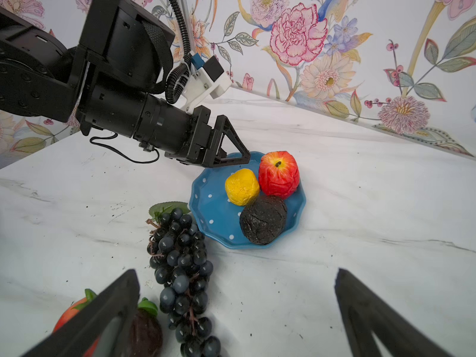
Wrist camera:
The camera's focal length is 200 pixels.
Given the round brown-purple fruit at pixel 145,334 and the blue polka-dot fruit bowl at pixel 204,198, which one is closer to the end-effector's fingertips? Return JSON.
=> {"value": "round brown-purple fruit"}
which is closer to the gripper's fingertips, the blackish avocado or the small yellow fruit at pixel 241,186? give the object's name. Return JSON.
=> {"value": "blackish avocado"}
